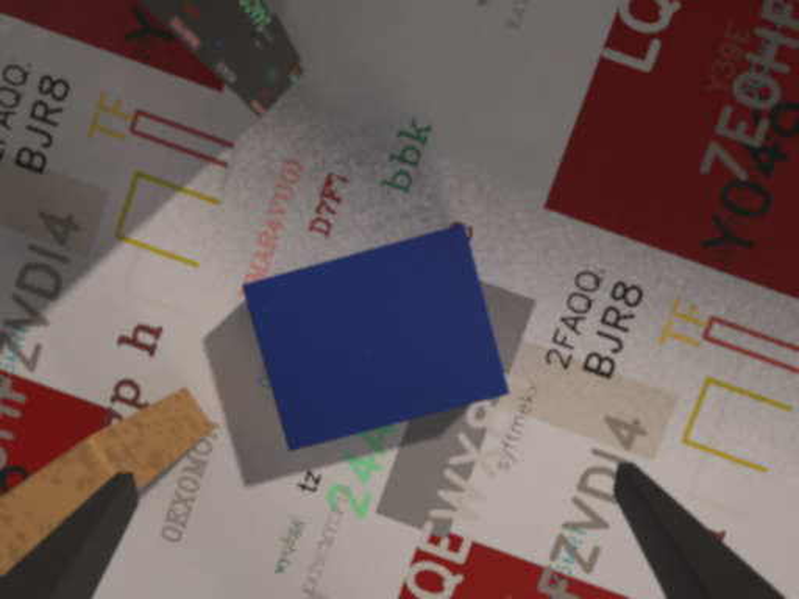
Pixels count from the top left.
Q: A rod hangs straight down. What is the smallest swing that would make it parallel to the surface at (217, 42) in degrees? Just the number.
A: 0
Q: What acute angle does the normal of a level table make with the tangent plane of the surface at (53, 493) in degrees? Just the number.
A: 90
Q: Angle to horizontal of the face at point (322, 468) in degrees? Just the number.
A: 0
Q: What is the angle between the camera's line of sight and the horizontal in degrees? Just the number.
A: 86
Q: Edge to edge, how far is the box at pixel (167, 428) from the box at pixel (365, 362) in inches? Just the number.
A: 1.0
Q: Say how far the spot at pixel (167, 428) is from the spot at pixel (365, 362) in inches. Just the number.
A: 2.2
